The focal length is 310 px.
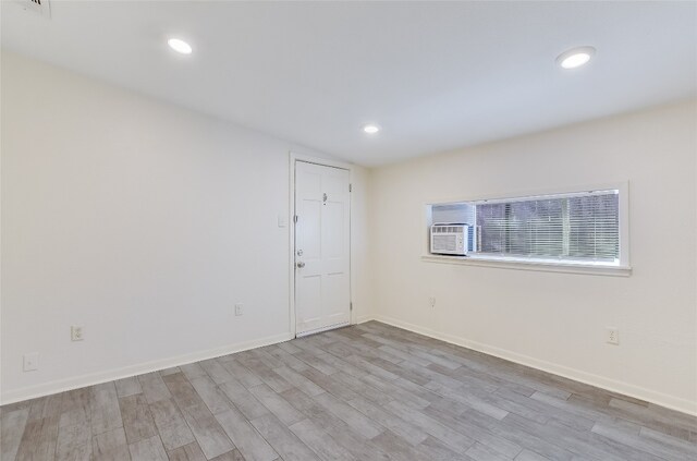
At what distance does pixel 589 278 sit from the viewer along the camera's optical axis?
248cm

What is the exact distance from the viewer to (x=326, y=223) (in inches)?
155

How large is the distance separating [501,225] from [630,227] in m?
1.04

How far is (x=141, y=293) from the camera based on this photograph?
271 cm

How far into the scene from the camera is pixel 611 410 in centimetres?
211

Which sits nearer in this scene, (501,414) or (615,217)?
(501,414)

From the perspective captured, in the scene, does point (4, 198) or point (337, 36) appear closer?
point (337, 36)

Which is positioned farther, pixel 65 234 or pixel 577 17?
pixel 65 234

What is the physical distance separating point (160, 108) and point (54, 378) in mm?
2369

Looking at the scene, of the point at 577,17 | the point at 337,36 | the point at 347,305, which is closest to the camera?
the point at 577,17

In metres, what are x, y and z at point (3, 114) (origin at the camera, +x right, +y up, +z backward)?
(-2.49, 0.83, -2.23)

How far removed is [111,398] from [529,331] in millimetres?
3471

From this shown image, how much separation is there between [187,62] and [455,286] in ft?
10.5

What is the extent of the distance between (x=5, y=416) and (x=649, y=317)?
4472mm

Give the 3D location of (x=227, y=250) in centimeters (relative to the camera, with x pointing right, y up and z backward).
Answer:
(-125, -20, -318)

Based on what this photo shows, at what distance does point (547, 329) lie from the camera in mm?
2717

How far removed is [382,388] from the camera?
243cm

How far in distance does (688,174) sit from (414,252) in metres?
2.41

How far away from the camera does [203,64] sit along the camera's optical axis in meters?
2.22

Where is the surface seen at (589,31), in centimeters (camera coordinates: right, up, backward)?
(120, 99, -154)

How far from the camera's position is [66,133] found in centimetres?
245

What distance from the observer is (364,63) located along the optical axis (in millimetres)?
1996

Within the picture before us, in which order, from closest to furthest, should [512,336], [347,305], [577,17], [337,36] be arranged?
[577,17] → [337,36] → [512,336] → [347,305]
